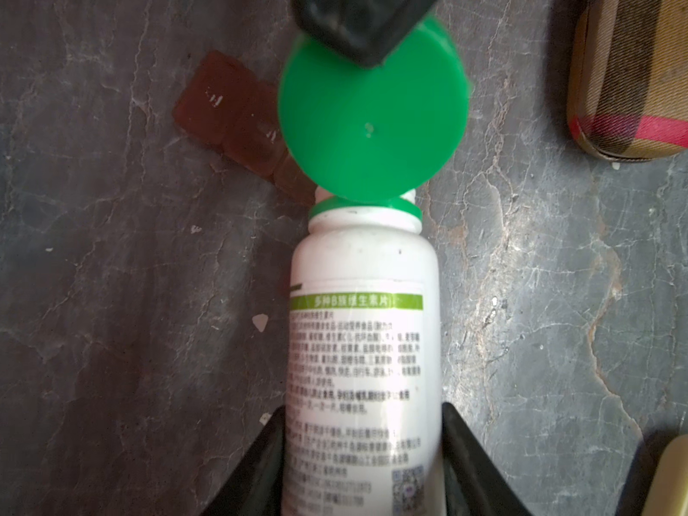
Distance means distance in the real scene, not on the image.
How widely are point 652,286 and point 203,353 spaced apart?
0.818 ft

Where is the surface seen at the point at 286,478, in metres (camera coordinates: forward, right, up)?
(0.077, -0.015, -0.054)

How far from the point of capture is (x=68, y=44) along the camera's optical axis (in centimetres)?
17.5

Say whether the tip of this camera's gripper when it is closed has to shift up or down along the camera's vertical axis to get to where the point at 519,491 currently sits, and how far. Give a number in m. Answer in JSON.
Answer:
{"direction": "down", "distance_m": 0.066}

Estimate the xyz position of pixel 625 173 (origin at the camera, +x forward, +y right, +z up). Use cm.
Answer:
(15.4, 16.0, 4.5)

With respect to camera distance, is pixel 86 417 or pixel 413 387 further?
pixel 86 417

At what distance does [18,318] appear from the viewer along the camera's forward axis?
168 mm

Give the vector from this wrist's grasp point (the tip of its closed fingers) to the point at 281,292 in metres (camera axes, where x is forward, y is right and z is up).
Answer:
(0.067, -0.039, 0.033)

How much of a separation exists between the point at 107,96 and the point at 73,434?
17.3 centimetres

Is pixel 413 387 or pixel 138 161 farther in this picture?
pixel 138 161

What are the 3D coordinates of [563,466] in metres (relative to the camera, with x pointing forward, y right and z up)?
(0.148, 0.117, -0.104)

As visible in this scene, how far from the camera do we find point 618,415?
5.82 inches

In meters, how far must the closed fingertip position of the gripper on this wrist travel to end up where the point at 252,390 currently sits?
0.086

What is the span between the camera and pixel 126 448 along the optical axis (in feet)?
0.530

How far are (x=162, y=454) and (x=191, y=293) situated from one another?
0.080 m

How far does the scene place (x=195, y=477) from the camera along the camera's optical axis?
159mm

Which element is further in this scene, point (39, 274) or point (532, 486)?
point (39, 274)

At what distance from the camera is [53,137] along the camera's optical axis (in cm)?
17.3

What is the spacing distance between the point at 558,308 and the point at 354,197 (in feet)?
0.479

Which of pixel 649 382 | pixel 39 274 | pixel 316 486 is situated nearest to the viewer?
pixel 316 486

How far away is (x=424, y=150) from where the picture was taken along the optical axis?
2.45 inches

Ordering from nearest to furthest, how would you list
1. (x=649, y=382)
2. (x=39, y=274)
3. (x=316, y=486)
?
(x=316, y=486), (x=649, y=382), (x=39, y=274)

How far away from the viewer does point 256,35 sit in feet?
0.557

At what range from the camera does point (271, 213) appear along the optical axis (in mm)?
164

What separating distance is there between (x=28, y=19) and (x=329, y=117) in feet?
0.769

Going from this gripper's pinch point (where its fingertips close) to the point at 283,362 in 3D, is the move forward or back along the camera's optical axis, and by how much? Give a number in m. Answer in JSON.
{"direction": "forward", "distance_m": 0.065}

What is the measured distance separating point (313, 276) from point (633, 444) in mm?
198
